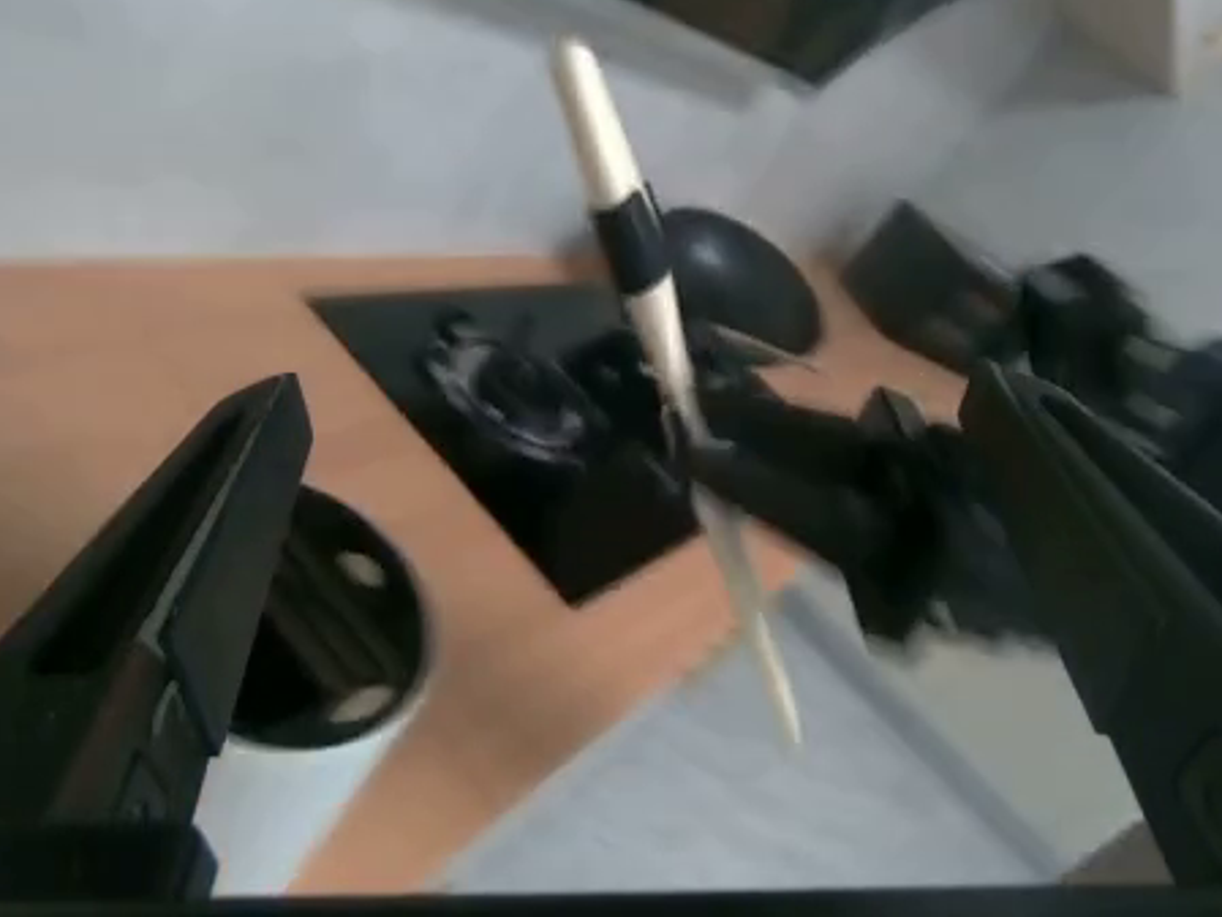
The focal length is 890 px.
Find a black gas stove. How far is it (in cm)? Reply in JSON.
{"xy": [507, 363], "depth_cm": 94.3}
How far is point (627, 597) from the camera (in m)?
0.795
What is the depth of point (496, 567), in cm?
71.9
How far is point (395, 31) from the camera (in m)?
0.767
